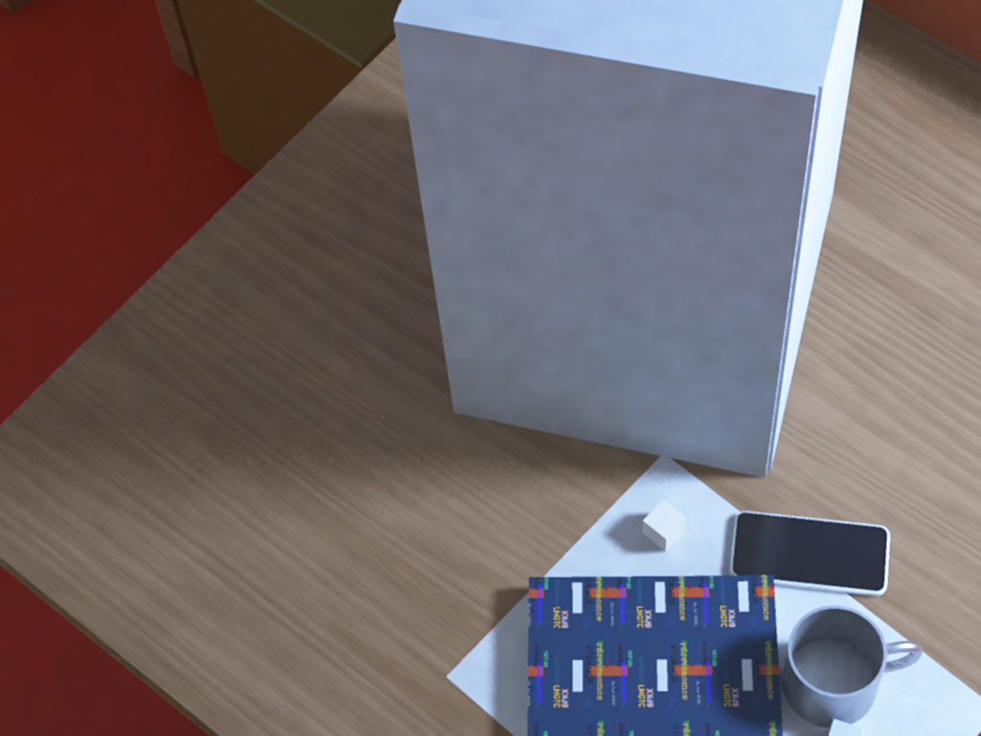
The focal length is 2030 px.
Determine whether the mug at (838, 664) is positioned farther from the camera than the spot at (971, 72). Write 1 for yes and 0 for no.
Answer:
0
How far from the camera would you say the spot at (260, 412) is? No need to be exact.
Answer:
The spot at (260, 412) is at a depth of 7 ft.
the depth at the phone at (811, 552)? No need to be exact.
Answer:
The distance from the camera to the phone at (811, 552) is 6 ft.
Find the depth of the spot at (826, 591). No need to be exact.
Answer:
The picture puts the spot at (826, 591) at a depth of 6 ft.
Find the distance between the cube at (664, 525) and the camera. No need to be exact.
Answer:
The camera sees the cube at (664, 525) at a depth of 6 ft.
